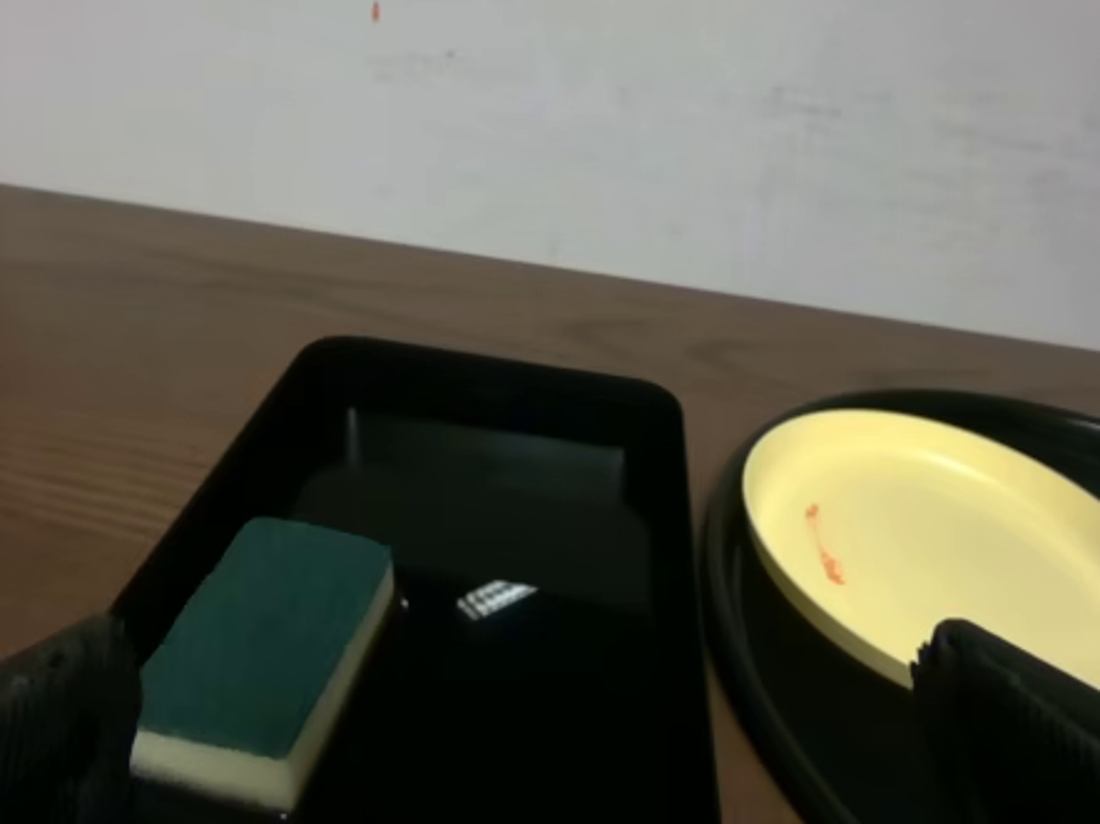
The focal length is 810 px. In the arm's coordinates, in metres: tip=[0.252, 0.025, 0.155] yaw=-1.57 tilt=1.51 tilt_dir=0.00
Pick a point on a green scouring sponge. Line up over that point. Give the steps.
Green scouring sponge: pixel (250, 673)
Where the gripper would land: below the image
Gap right in the image ~ -0.071 m
Gap up in the image ~ 0.105 m
Image right, in the arm's axes = (cos(yaw), sin(yaw)) = (cos(-1.57), sin(-1.57)) = (0.001, -1.000)
Image up, in the arm's axes = (-sin(yaw), cos(yaw)) = (1.000, 0.001)
Move = gap right * image right + gap up * image up = -0.071 * (0.001, -1.000) + 0.105 * (1.000, 0.001) = (0.105, 0.071) m
Target = tip + move = (0.252, 0.025) + (0.105, 0.071) = (0.357, 0.096) m
Distance to move = sqrt(0.105**2 + 0.071**2) = 0.127 m
Already lined up (within 0.02 m)? 0.127 >= 0.02, so no
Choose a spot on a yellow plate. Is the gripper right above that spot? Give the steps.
Yellow plate: pixel (917, 526)
Where the gripper would land: below the image
Gap right in the image ~ 0.205 m
Gap up in the image ~ 0.236 m
Image right, in the arm's axes = (cos(yaw), sin(yaw)) = (cos(-1.57), sin(-1.57)) = (0.001, -1.000)
Image up, in the arm's axes = (-sin(yaw), cos(yaw)) = (1.000, 0.001)
Move = gap right * image right + gap up * image up = 0.205 * (0.001, -1.000) + 0.236 * (1.000, 0.001) = (0.236, -0.205) m
Target = tip + move = (0.252, 0.025) + (0.236, -0.205) = (0.488, -0.180) m
Distance to move = sqrt(0.236**2 + (-0.205)**2) = 0.313 m
Lined up (within 0.02 m)? 0.313 >= 0.02, so no
